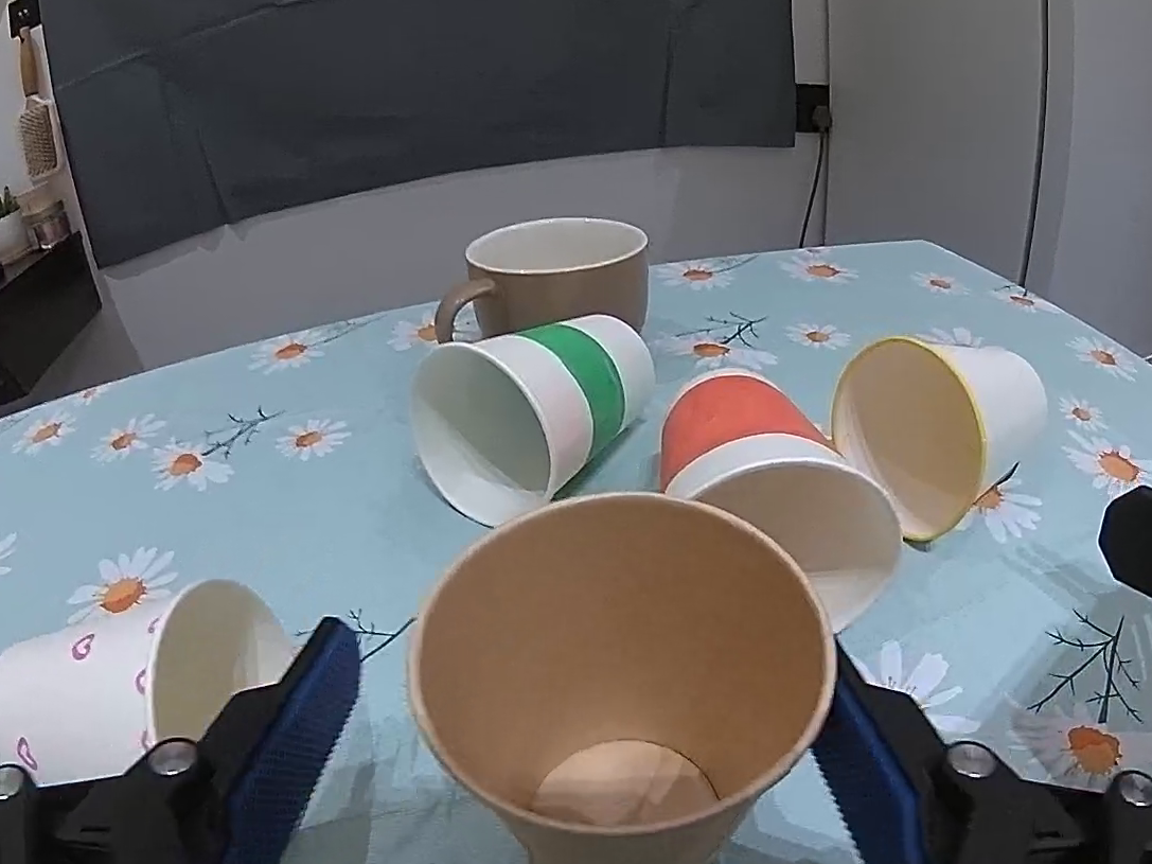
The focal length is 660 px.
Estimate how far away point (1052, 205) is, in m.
0.59
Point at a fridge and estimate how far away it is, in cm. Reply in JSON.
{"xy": [1014, 35], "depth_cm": 53.7}
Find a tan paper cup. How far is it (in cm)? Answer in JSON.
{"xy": [938, 422], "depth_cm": 21.0}
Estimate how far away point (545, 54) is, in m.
0.81
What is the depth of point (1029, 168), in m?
0.60
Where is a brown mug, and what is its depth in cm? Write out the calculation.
Position in the image: (537, 254)
Endpoints: (461, 283), (646, 271)
Apparent size = √((646 - 461)² + (283 - 271)²) = 185 px
Actual size ≈ 9.4 cm
Depth = focal length · actual size / apparent size = 660 · 9.4 / 185 = 33.5 cm
